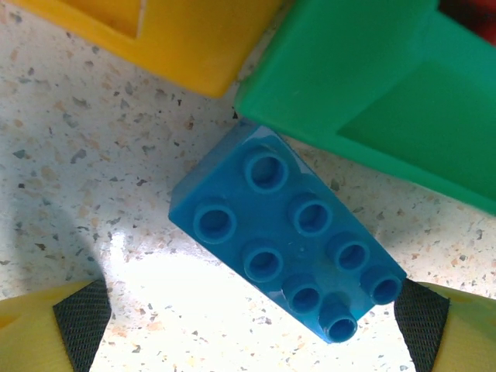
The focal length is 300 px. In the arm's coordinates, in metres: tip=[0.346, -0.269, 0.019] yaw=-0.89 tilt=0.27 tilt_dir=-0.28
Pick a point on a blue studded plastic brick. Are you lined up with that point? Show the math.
Blue studded plastic brick: at (252, 203)
Where the gripper would land: (246, 280)
Gap right in the picture ~ -0.002 m
Gap up in the picture ~ 0.037 m
Picture right, in the arm's axes = (cos(yaw), sin(yaw)) = (cos(-0.89), sin(-0.89)) = (0.629, -0.777)
Picture up, in the arm's axes = (-sin(yaw), cos(yaw)) = (0.777, 0.629)
Move = gap right * picture right + gap up * picture up = -0.002 * (0.629, -0.777) + 0.037 * (0.777, 0.629) = (0.027, 0.025) m
Goal = tip + move = (0.346, -0.269) + (0.027, 0.025) = (0.373, -0.244) m
Distance to move = sqrt(0.027**2 + 0.025**2) = 0.037 m
Lined up (within 0.02 m)? 0.037 >= 0.02, so no
